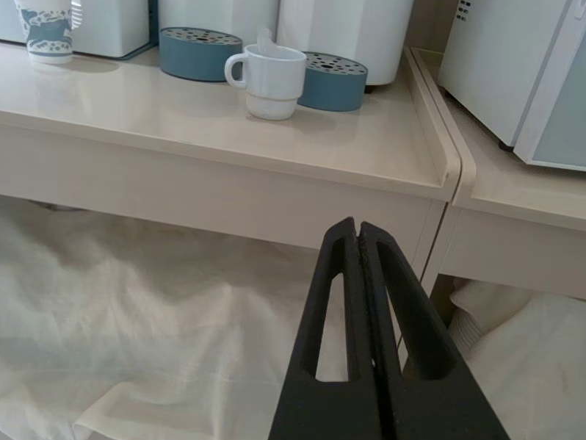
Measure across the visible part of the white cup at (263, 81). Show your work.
Physical size ≈ 6.9 cm
Opposite edges: (259, 117), (266, 56)
Apparent size = sqrt((266 - 259)^2 + (117 - 56)^2) = 61 px
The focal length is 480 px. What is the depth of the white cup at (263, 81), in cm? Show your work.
Depth = focal length * physical size / apparent size = 480 * 6.9 / 61 = 54.3 cm
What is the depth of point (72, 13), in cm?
65.6
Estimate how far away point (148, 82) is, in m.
0.636
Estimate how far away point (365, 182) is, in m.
0.495
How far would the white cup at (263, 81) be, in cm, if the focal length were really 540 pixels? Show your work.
Depth = focal length * physical size / apparent size = 540 * 6.9 / 61 = 61.1 cm
